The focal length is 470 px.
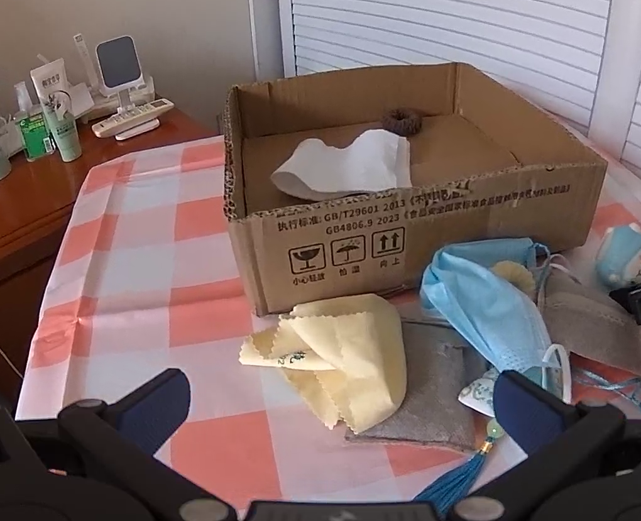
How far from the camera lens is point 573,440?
72mm

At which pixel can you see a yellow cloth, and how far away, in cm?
(347, 350), 22.9 cm

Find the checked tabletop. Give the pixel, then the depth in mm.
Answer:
(134, 293), 316 mm

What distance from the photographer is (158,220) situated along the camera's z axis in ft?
1.27

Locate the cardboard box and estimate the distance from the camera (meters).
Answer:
[410,242], 0.275 meters

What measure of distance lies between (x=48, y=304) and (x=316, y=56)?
80.1 cm

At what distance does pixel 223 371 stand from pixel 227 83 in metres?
0.91

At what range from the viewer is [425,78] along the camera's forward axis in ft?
1.52

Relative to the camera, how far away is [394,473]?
210 millimetres

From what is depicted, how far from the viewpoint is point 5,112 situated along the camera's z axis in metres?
0.73

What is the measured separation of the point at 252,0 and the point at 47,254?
2.351 feet

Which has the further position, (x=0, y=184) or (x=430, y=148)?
(x=0, y=184)

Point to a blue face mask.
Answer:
(484, 305)

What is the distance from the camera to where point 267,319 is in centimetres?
29.3

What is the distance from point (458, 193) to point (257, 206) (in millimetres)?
165

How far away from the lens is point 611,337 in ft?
0.77

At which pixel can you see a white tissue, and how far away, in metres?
[347, 164], 0.371 metres

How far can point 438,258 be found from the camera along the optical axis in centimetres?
24.7

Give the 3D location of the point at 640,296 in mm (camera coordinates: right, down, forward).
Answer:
(176, 20, 215)

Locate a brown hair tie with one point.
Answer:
(401, 118)

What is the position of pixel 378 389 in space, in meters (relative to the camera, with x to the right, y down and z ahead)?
(0.026, 0.060, 0.210)

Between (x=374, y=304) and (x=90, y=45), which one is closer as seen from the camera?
(x=374, y=304)

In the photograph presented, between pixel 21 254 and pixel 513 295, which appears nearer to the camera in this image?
pixel 513 295
